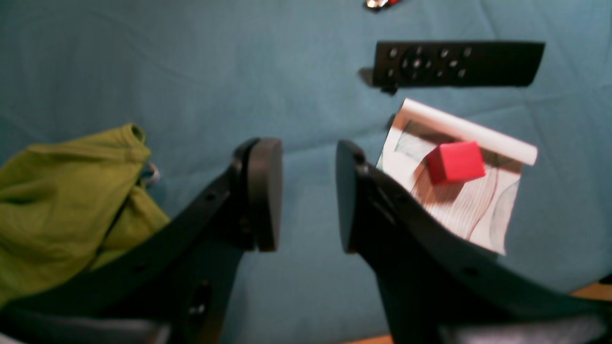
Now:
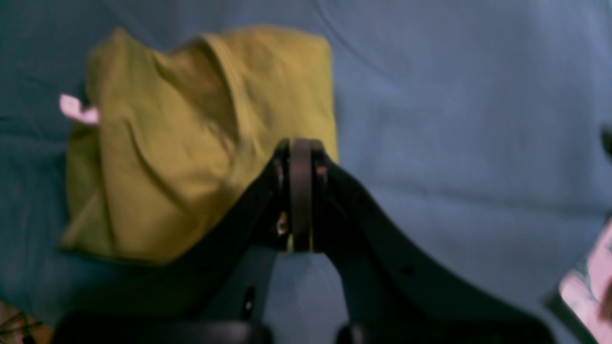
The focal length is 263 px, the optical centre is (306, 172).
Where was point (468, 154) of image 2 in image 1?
[271, 112]
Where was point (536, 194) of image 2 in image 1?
[327, 123]
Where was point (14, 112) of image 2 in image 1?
out of view
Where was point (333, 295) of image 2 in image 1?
hidden
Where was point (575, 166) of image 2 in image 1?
[347, 96]
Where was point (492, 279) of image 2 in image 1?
[315, 195]
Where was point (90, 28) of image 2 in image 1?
out of view
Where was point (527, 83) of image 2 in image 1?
[298, 53]
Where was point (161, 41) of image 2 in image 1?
[5, 106]
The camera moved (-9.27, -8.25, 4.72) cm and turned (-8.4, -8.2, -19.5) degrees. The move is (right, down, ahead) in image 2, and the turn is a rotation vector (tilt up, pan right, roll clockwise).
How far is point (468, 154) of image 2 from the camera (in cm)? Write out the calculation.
Same point in image 1: (271, 112)
Lens distortion: small
Corrected for the turn = (271, 112) rotated by (8.4, 8.2, 19.5) degrees = (337, 68)
Disparity in x = 337 - 468 = -131 px
Pixels from centre = 337 - 306 = 31 px
Depth = (focal length * move right - pixels from centre * move ahead) / disparity = (263 * (-9.27) - 31 * 4.72) / (-131) = (-2438.01 - 146.32) / (-131) = -2584.33 / (-131) = 19.7 cm
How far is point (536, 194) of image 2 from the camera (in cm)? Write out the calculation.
Same point in image 1: (327, 123)
Lens distortion: small
Corrected for the turn = (327, 123) rotated by (8.4, 8.2, 19.5) degrees = (390, 98)
Disparity in x = 390 - 536 = -146 px
Pixels from centre = 390 - 306 = 84 px
Depth = (focal length * move right - pixels from centre * move ahead) / disparity = (263 * (-9.27) - 84 * 4.72) / (-146) = (-2438.01 - 396.48) / (-146) = -2834.49 / (-146) = 19.4 cm
